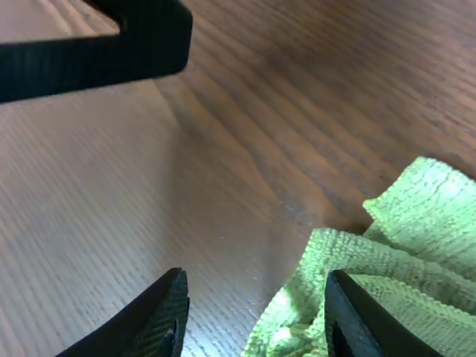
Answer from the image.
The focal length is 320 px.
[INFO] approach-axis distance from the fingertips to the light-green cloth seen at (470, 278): 0.03 metres
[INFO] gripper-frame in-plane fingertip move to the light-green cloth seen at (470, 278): right 0.09 metres and down 0.02 metres
